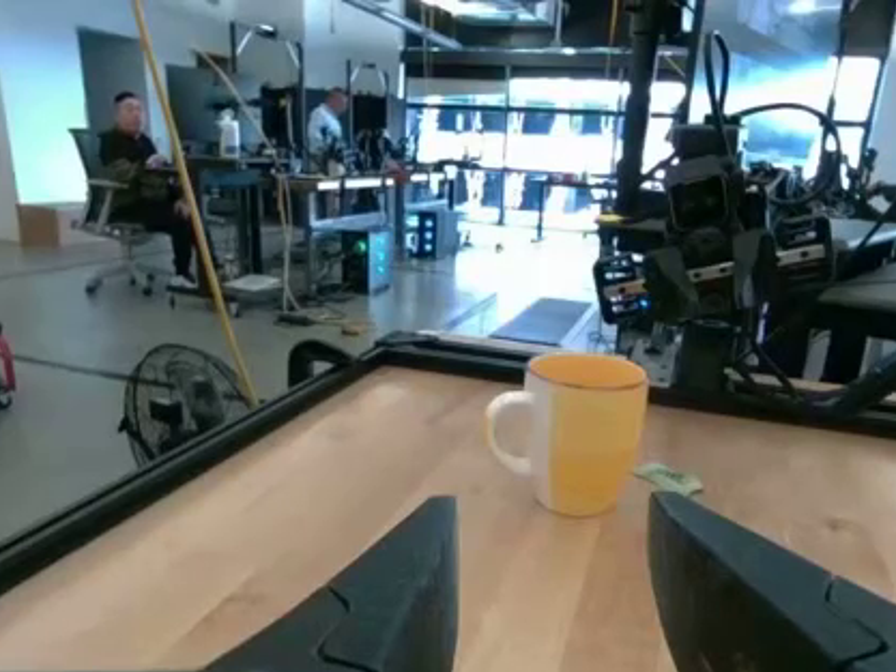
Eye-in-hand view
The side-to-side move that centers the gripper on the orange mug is 5 cm to the right.
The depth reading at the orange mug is 46 cm.
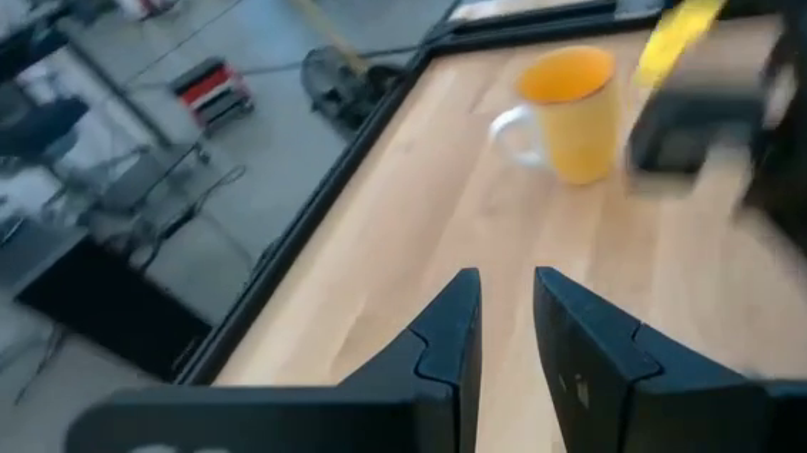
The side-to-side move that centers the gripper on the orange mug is 7 cm to the right.
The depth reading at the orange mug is 36 cm.
